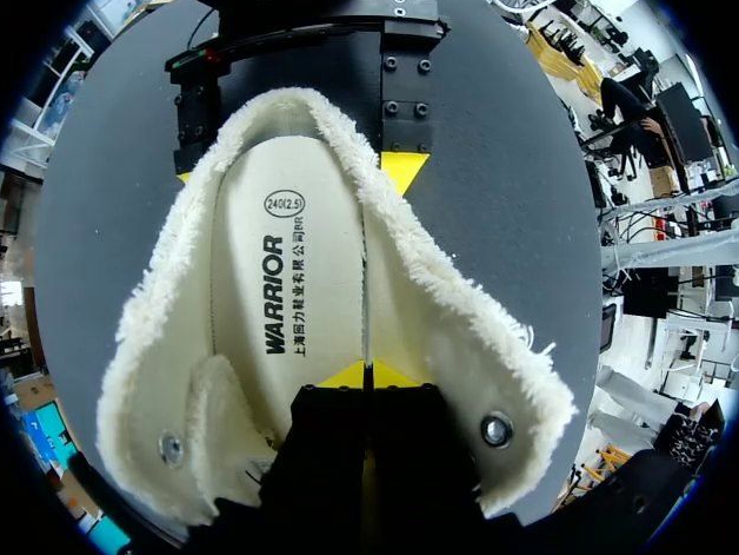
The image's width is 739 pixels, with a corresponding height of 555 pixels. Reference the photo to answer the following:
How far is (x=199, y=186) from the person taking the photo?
0.066 metres

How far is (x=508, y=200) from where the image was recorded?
0.132 m

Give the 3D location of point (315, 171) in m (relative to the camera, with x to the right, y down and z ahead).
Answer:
(-0.021, -0.042, 0.090)

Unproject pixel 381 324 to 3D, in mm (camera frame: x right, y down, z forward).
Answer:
(5, 19, 101)

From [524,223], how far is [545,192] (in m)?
0.036

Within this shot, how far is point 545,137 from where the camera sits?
0.137 metres

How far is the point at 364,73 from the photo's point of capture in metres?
0.122

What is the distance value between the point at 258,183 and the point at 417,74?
0.079 metres

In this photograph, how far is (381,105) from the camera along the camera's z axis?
0.081 m

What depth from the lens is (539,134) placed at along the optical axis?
13.7 cm

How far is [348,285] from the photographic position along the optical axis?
9.9 centimetres

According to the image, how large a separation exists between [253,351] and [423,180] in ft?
0.397

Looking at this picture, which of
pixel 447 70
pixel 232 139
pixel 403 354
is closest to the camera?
pixel 232 139

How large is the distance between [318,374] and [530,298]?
5.19 inches

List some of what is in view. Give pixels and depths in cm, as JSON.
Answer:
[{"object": "white printed insole", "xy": [286, 281], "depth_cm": 9.4}]

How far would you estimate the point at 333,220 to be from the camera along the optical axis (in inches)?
3.69

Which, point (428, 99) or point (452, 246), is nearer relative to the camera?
point (428, 99)

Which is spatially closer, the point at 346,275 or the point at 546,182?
the point at 346,275
